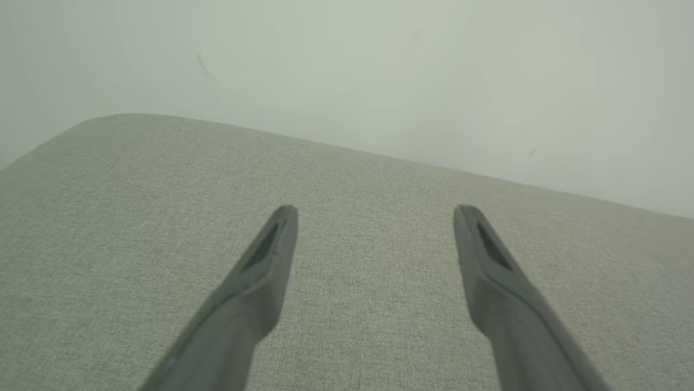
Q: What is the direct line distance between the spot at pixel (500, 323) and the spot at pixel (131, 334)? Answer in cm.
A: 23.1 centimeters
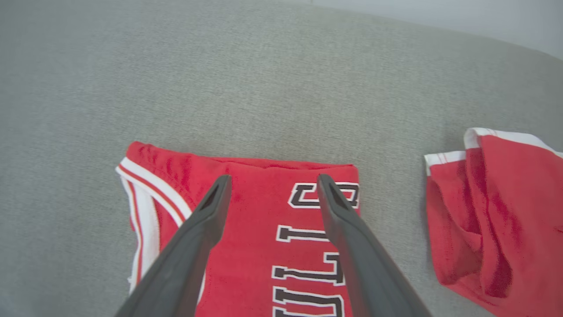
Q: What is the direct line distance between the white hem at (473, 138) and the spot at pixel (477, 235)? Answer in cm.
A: 9.2 centimeters
